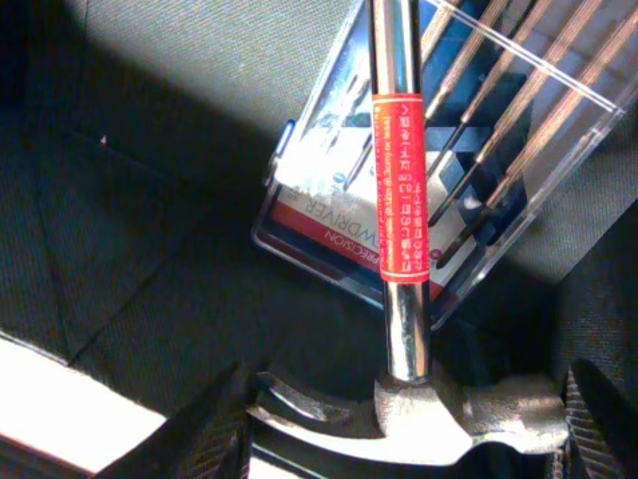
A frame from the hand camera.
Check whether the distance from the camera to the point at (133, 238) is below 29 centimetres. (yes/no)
Yes
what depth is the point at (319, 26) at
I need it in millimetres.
Approx. 121 millimetres
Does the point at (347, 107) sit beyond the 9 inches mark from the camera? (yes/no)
No
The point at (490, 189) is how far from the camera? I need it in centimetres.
Approx. 12.4 centimetres
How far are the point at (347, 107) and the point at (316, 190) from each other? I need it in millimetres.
Approx. 28 millimetres
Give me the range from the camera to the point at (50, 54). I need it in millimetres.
Approx. 143 millimetres
